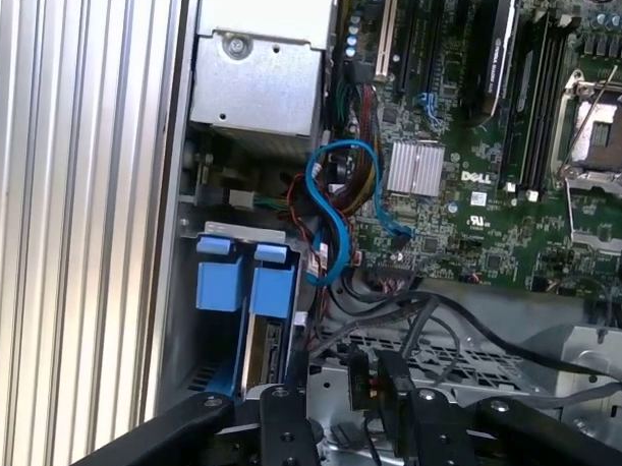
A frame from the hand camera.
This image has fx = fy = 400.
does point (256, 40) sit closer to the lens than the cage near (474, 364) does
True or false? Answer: true
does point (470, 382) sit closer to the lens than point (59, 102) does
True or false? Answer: true
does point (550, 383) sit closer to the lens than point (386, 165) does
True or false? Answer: true
